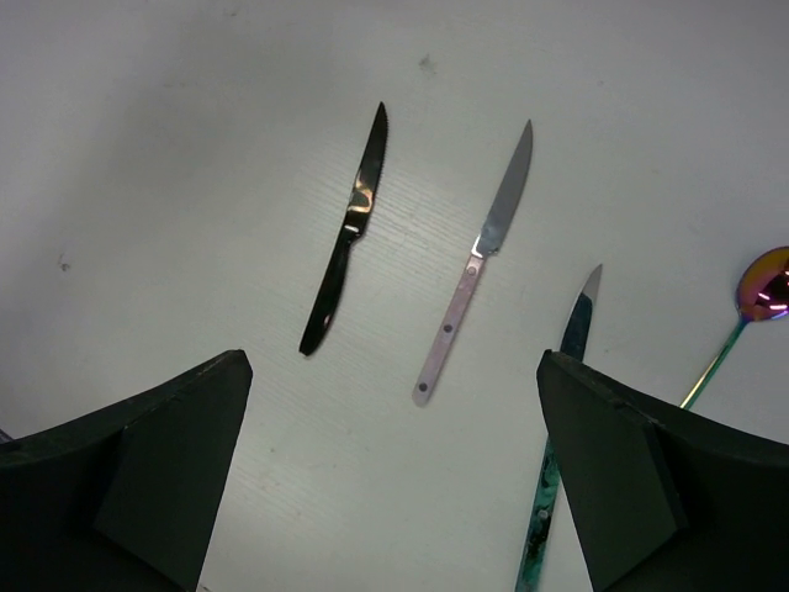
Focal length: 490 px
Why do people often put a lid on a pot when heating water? A lid keeps the heat in so the water boils sooner.
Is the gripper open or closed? The gripper is open.
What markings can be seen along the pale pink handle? The pale pink handle has round rivets along it.
How far is the fingertip position from the black knife near 345,241? 24.2 centimetres
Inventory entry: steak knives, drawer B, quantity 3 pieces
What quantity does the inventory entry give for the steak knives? 3 pieces
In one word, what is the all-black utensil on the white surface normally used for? Cutting
